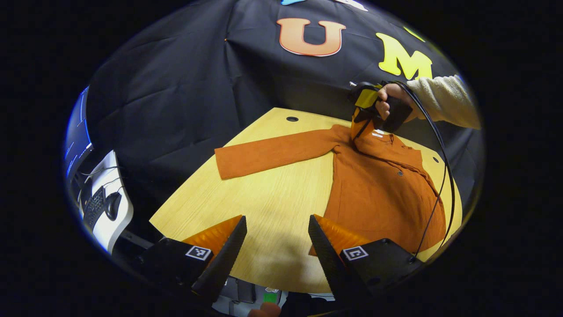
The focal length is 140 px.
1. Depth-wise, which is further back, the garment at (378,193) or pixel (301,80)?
Pixel (301,80).
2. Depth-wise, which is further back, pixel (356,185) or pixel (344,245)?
Pixel (356,185).
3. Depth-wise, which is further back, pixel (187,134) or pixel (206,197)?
Pixel (187,134).
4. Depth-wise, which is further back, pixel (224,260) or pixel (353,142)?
Pixel (353,142).
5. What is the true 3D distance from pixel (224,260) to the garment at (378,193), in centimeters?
33.8 centimetres.
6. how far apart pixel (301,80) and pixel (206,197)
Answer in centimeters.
60.4 centimetres.
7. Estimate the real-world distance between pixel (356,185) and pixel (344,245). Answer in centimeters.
24.8 centimetres.
